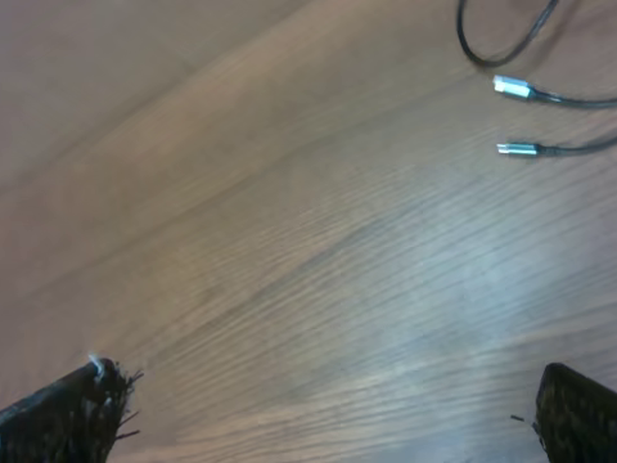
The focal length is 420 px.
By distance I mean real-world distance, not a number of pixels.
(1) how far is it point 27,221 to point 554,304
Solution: 60.3 centimeters
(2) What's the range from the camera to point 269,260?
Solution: 39.4 centimeters
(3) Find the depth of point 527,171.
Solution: 31.3 centimeters
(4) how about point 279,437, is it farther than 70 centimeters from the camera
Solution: No
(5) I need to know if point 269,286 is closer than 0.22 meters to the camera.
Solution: No
